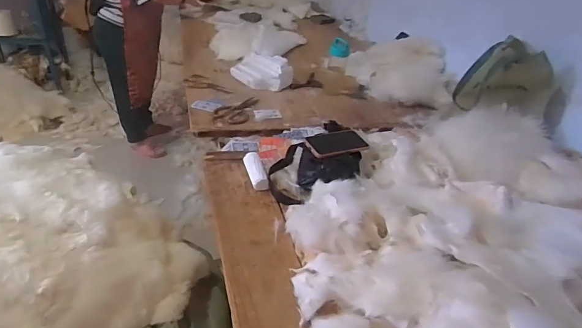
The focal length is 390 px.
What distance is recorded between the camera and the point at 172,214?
7.415 feet

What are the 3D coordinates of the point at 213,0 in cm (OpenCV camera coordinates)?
(-46.8, -97.3, 230.2)

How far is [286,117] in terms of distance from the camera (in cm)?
131.2

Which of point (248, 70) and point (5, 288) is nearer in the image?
point (5, 288)

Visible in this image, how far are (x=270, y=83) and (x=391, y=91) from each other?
0.52 metres

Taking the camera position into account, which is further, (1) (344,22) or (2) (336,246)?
(1) (344,22)

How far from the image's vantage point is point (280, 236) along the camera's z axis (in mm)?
835

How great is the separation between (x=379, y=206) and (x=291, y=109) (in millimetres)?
617

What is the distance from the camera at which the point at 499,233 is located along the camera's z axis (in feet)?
2.53

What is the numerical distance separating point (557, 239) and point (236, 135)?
827mm

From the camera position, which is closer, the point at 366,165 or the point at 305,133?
the point at 366,165

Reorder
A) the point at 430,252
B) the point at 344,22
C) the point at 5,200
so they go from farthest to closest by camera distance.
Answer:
1. the point at 344,22
2. the point at 5,200
3. the point at 430,252

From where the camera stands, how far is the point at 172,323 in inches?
39.81

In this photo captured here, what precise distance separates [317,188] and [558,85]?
85.1 centimetres

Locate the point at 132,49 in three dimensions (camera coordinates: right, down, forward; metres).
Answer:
(-0.940, -0.680, 2.239)

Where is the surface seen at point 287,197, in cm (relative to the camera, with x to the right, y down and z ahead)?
(-1.0, 8.0, 92.4)

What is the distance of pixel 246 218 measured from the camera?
85.6 cm

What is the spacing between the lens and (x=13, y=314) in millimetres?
777

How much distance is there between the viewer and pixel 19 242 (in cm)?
87.4

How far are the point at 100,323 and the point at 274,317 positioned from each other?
52.8cm

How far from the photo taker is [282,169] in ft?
3.34

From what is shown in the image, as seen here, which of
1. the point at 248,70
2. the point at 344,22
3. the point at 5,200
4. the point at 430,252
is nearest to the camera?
the point at 430,252

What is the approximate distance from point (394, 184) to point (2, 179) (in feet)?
3.43
